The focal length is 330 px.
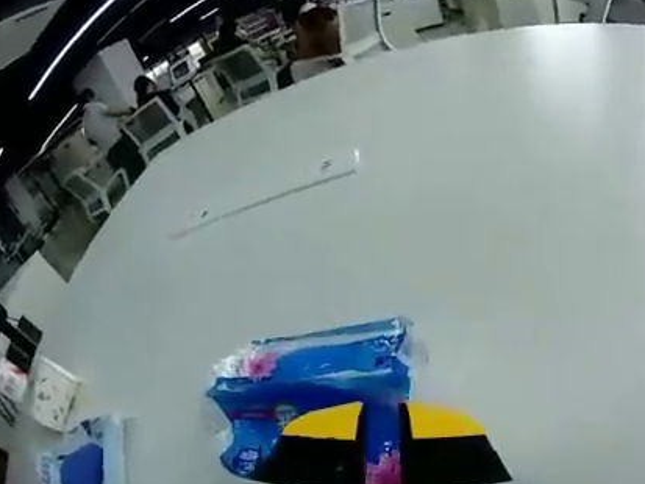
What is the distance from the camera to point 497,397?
0.15 m

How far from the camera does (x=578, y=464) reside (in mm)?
98

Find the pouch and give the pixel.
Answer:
[78, 478]

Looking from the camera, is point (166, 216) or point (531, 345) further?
point (166, 216)

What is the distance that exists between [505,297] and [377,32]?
2434 millimetres

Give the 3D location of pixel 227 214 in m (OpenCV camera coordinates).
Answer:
(-0.129, -0.037, 0.431)

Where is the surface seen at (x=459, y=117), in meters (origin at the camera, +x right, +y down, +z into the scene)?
(0.169, -0.161, 0.373)

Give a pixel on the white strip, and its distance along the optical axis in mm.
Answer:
(274, 191), 419 mm

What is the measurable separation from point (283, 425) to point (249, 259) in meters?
0.19

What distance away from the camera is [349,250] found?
0.28m

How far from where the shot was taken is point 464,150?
318mm

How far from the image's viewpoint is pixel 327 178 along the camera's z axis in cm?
38.4

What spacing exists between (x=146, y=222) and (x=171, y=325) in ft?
1.15

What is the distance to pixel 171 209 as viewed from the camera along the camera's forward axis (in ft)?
1.83

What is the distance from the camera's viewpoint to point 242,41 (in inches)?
94.82

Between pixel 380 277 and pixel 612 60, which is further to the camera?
pixel 612 60

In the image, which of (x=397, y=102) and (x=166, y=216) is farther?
(x=166, y=216)

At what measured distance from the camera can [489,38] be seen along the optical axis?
2.053 feet

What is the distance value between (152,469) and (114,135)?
12.031 ft
